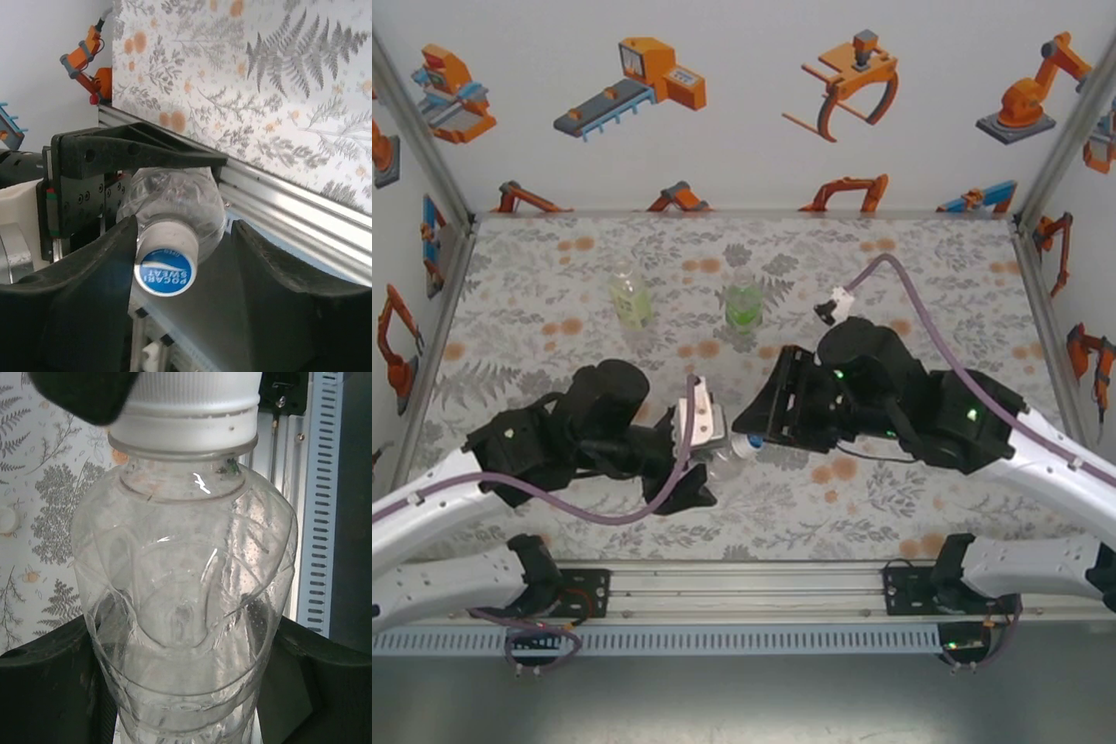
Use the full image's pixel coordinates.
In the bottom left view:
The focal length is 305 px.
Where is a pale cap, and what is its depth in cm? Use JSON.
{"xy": [2, 519], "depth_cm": 35.0}
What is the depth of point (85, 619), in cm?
9.3
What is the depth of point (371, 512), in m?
0.379
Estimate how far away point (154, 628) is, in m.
0.073
